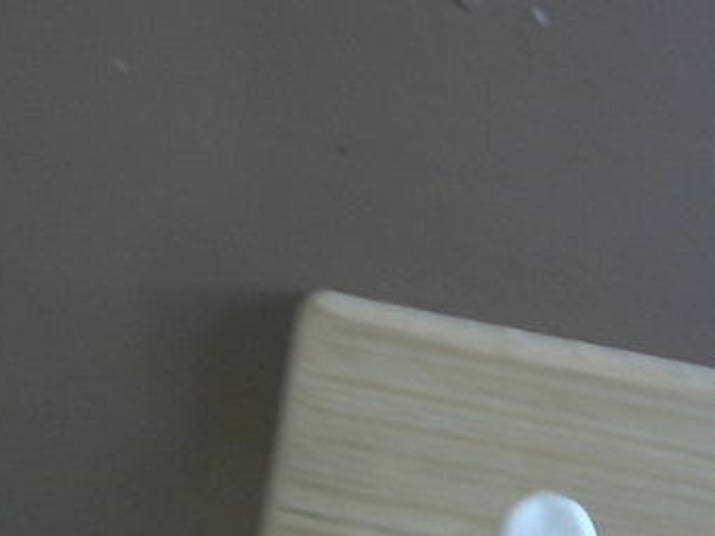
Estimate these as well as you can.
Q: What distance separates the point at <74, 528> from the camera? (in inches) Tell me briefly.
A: Along the camera's viewing axis, the point at <74, 528> is 8.6 in out.
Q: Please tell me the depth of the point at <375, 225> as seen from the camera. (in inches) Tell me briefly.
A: In camera coordinates, the point at <375, 225> has a depth of 8.1 in.
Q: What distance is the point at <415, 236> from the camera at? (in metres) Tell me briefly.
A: Along the camera's viewing axis, the point at <415, 236> is 0.204 m out.
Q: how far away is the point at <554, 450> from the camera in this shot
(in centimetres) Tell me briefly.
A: The estimated depth of the point at <554, 450> from the camera is 18.6 cm.
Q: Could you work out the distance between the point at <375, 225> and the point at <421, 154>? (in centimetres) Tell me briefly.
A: Straight-line distance, the point at <375, 225> to the point at <421, 154>: 1.8 cm.
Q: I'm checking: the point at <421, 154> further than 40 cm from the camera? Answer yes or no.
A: No
